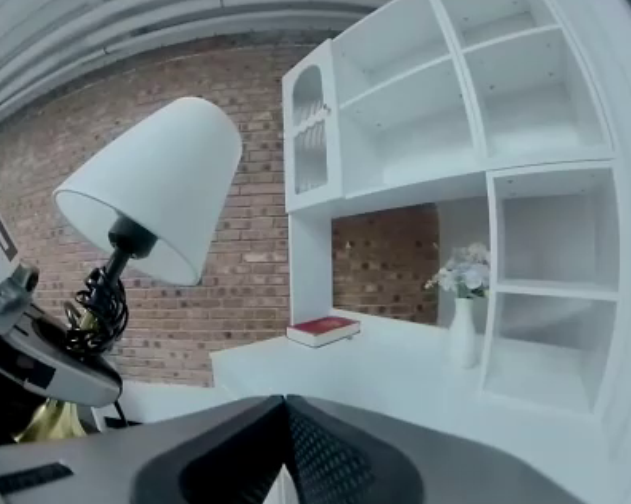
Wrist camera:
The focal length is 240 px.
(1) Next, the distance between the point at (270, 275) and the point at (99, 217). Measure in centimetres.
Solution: 98.7 centimetres
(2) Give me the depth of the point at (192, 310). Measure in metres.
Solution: 1.118 metres
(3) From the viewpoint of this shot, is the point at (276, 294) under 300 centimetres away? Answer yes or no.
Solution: Yes
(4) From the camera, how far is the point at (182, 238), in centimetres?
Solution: 16.9 centimetres
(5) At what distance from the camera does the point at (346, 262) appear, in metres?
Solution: 1.215 metres
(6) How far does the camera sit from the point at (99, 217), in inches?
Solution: 8.0 inches
